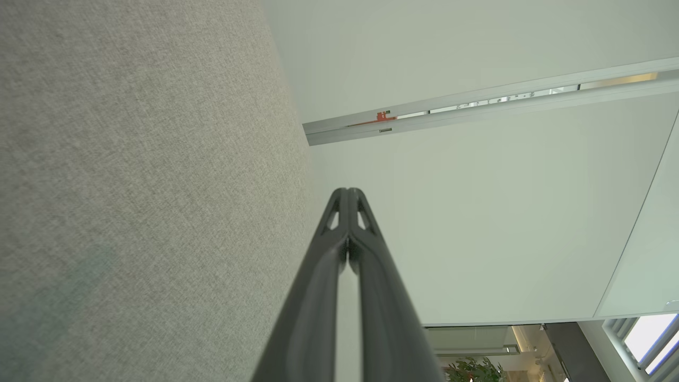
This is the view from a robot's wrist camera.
Distance (point (535, 17), point (454, 103)) (mm):
236
Distance (point (475, 268), point (208, 200)) (mm):
1010
Distance (point (573, 235), point (595, 69)) (mm):
524
point (573, 235) camera range (mm):
814
point (454, 103) depth value (mm):
664
relative depth point (405, 193) wrt point (535, 17) (mm):
279
point (208, 200) depth estimate (mm):
196
